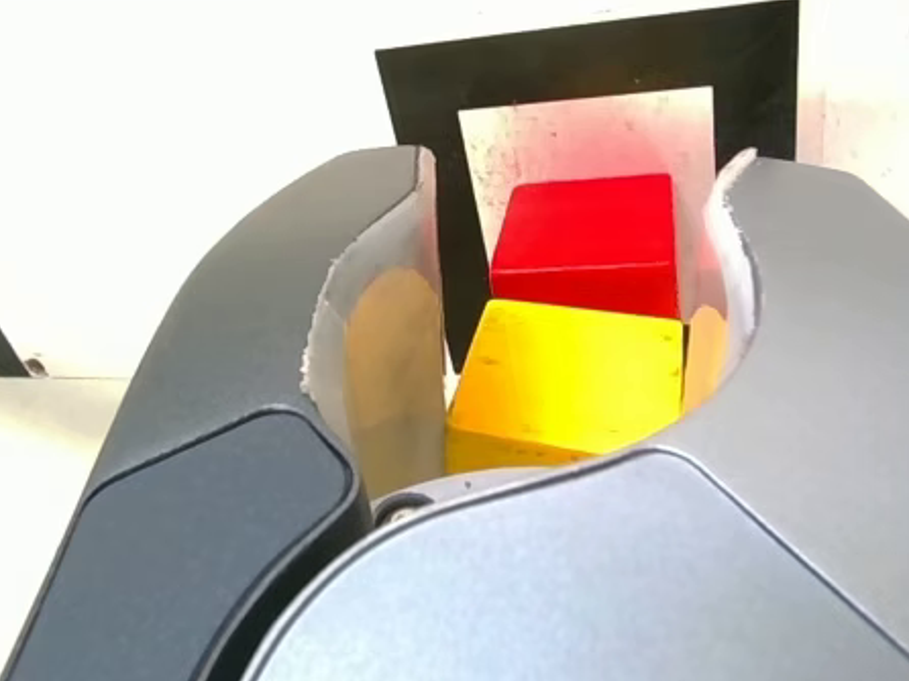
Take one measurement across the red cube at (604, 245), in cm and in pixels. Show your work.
True size ≈ 4.0 cm
Opposite edges: (496, 245), (675, 245)
Size in the image = 675 − 496 = 179 px
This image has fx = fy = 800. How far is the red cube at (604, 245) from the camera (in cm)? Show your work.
Distance = focal length × true size ÷ size in the image = 800 × 4.0 ÷ 179 = 17.9 cm
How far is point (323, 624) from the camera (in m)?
0.054
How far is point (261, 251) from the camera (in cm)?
9.3
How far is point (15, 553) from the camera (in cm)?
38.0
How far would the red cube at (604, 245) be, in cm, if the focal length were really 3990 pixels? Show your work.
Distance = focal length × true size ÷ size in the image = 3990 × 4.0 ÷ 179 = 89.2 cm
